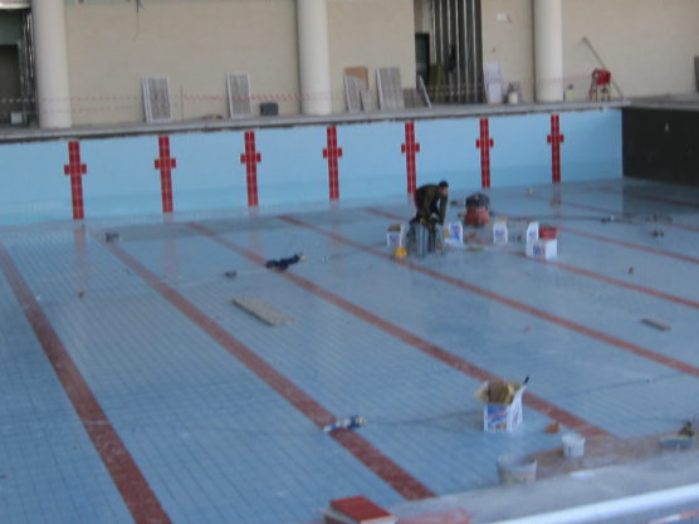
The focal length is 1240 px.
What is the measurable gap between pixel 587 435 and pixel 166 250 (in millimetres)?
7884

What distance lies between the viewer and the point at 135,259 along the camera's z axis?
520 inches

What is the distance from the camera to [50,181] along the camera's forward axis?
17038mm

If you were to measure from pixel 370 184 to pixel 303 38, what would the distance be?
118 inches

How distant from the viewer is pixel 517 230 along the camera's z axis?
1388 cm

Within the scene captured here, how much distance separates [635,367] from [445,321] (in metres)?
1.98

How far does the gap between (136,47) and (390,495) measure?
48.6ft

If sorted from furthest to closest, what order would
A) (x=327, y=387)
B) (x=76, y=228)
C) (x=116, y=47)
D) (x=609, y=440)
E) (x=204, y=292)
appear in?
(x=116, y=47), (x=76, y=228), (x=204, y=292), (x=327, y=387), (x=609, y=440)

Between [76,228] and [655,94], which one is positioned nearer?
[76,228]

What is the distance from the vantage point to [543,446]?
6.52 m

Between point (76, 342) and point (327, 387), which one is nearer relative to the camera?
point (327, 387)

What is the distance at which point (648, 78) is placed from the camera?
22.5m

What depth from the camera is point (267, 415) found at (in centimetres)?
739

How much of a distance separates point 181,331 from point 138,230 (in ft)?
19.7

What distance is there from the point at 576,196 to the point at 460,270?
6.20m

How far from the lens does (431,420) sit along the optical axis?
23.4 ft

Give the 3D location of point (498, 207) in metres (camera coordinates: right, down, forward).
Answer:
(2.00, -0.72, 16.48)

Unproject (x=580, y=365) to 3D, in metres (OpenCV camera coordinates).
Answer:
(1.53, 0.68, 8.13)

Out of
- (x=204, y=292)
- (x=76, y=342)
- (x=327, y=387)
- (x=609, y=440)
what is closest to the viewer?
(x=609, y=440)

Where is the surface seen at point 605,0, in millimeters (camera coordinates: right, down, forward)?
(4628, -4736, 22074)

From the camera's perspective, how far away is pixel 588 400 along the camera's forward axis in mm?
7301

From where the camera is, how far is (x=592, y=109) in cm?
1970

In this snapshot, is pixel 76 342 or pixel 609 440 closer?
pixel 609 440
